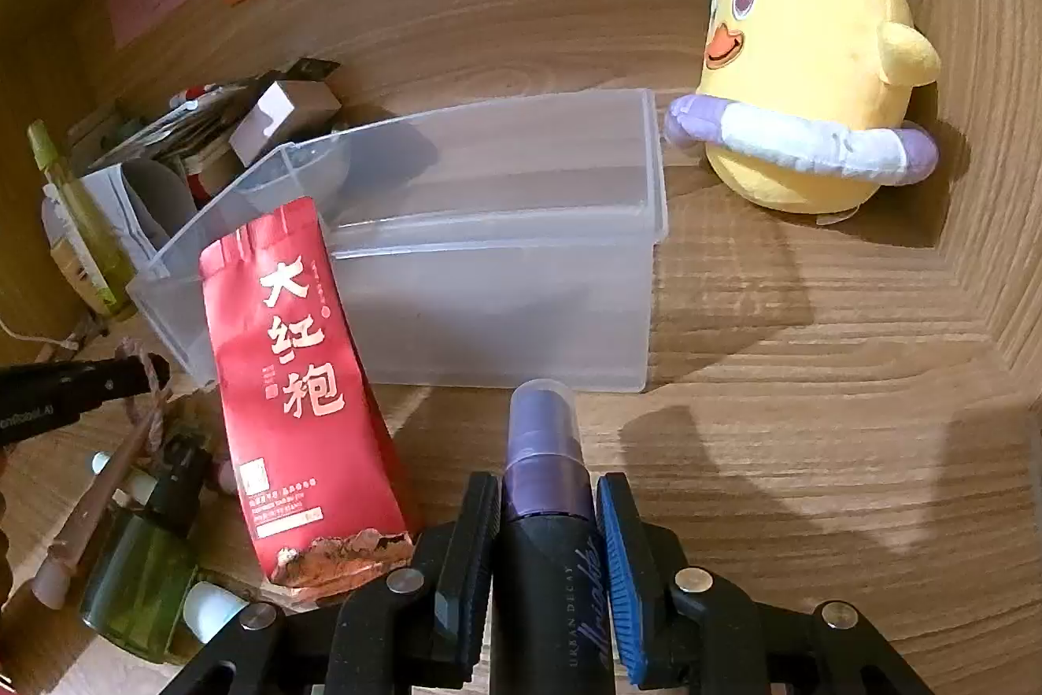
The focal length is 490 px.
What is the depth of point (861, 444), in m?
0.152
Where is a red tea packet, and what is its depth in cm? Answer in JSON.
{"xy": [330, 512], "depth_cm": 13.3}
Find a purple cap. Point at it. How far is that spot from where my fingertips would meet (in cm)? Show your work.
Where the fingertips would meet: at (545, 503), depth ≈ 12.9 cm
Purple cap: at (548, 480), depth ≈ 11.0 cm
Forward = object depth - fingertip depth = 11.0 - 12.9 = -1.9 cm
Right of the fingertips ≈ 0.1 cm
Down from the fingertips ≈ -1.1 cm
Total distance = √(forward² + right² + down²) = √((-1.9)² + 0.1² + (-1.1)²) = 2.2 cm
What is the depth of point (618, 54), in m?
0.310
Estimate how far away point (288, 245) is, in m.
0.149
